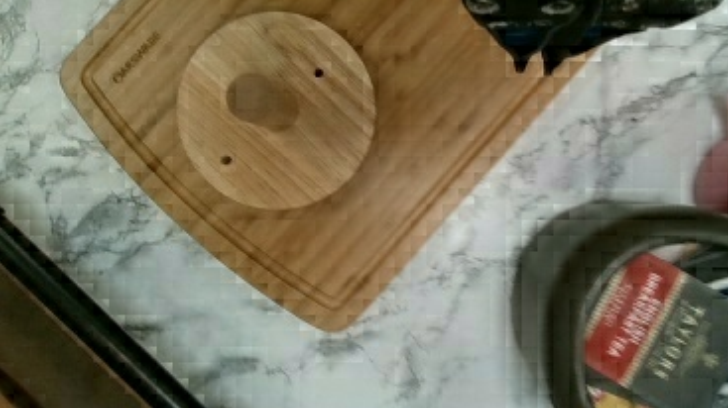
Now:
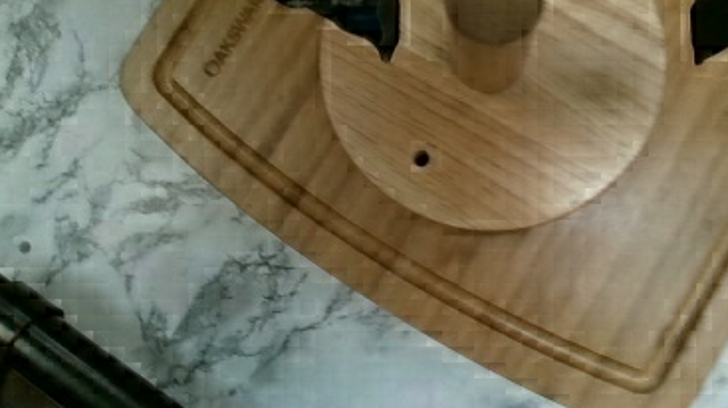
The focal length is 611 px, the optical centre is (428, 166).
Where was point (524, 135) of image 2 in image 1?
[287, 158]
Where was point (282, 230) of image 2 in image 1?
[143, 184]
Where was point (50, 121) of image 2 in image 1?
[11, 86]
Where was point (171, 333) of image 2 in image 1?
[69, 231]
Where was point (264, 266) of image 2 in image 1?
[132, 202]
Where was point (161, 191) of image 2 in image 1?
[76, 143]
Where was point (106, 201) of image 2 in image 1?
[40, 143]
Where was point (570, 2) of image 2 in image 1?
[329, 88]
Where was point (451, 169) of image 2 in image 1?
[242, 169]
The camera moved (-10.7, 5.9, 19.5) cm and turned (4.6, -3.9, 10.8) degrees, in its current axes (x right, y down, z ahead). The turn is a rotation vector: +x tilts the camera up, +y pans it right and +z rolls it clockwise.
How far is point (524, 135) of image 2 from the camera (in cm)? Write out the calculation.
Match in image 1: (287, 158)
Lens distortion: small
Without the rotation = (287, 158) rotated by (-4.6, 3.9, -10.8) degrees = (335, 229)
Shift in x = 335 - 524 = -189 px
Pixels from centre = 335 - 428 = -93 px
Depth = (focal length * move right - pixels from centre * move ahead) / shift = (611 * (-10.7) - (-93) * 19.5) / (-189) = (-6537.7 - (-1813.5)) / (-189) = -4724.2 / (-189) = 25.0 cm
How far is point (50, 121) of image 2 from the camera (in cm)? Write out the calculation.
Match in image 1: (11, 86)
Lens distortion: small
Without the rotation = (11, 86) rotated by (-4.6, 3.9, -10.8) degrees = (67, 210)
Shift in y = 210 - 121 = 89 px
Pixels from centre = 210 - 166 = 44 px
Depth = (focal length * move down - pixels from centre * move ahead) / shift = (611 * 5.9 - 44 * 19.5) / 89 = (3604.9 - 858) / 89 = 2746.9 / 89 = 30.9 cm
